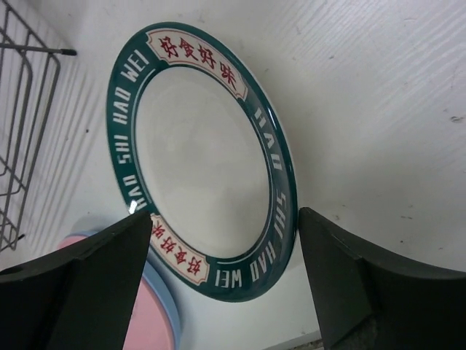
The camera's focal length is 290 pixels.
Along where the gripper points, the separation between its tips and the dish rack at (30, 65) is 0.202 m.
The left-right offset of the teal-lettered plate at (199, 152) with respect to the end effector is 0.020 m left.
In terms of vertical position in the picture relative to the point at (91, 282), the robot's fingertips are further up.
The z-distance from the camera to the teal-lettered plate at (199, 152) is 0.230 m.
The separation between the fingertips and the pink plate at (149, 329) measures 0.274 m.
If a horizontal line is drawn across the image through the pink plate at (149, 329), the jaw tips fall above it.
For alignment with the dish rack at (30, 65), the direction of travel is left.
